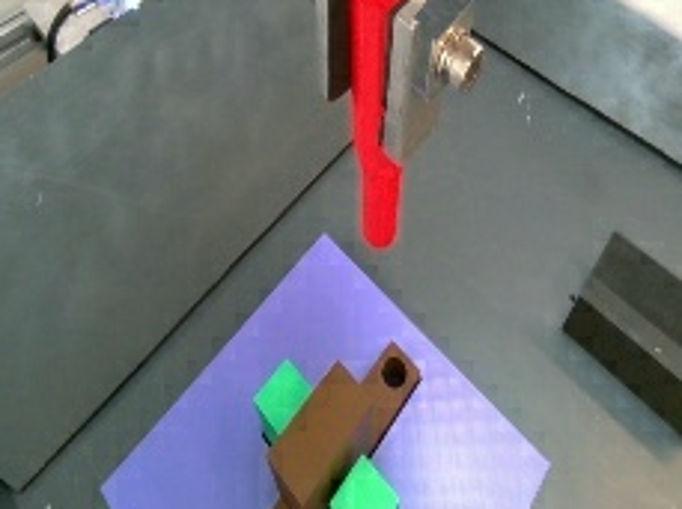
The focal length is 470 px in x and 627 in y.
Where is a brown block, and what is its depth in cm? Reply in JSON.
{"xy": [314, 456], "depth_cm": 26.3}
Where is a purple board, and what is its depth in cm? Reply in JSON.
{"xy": [463, 477], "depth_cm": 33.1}
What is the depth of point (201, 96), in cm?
45.9
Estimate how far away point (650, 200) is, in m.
0.514
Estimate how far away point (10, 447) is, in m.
0.373
